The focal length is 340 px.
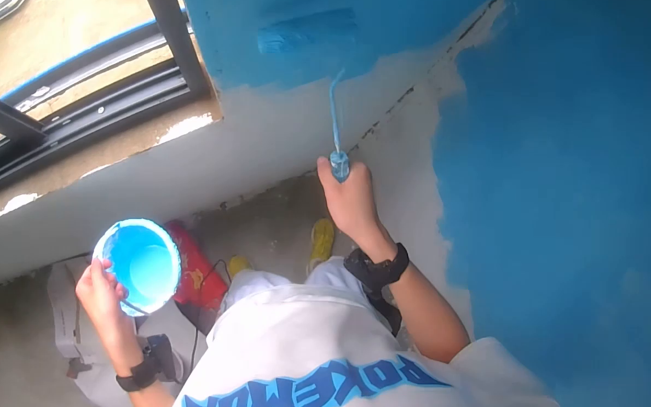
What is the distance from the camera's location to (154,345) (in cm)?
41.8

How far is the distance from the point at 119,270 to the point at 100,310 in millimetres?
276

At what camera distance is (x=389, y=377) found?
0.962ft

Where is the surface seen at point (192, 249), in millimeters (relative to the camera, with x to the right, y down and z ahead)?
(-640, 236, 1538)

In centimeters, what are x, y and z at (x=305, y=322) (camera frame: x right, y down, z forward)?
(-2.2, 16.0, 43.3)

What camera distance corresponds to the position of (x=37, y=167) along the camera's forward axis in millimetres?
462

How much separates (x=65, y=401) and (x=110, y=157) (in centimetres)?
184.7

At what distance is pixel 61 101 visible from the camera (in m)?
0.500

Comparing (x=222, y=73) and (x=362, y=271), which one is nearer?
(x=222, y=73)

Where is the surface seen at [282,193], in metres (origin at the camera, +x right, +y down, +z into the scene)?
(-0.214, -0.051, 1.652)

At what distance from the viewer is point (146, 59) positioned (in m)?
0.540

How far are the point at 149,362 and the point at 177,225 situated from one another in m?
1.283

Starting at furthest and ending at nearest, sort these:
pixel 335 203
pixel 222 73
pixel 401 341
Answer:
pixel 401 341, pixel 335 203, pixel 222 73

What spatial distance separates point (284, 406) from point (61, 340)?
1.886 meters

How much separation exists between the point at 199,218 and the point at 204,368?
4.420 feet

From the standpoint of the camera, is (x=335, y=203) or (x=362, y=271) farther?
(x=362, y=271)

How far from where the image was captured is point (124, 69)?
0.524m

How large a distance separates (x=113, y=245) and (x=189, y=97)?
1.080 ft

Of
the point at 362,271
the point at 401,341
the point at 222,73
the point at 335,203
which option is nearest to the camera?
the point at 222,73

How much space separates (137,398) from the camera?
1.183 feet

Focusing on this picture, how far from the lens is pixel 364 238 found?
1.479 ft

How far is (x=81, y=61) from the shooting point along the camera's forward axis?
0.508 metres
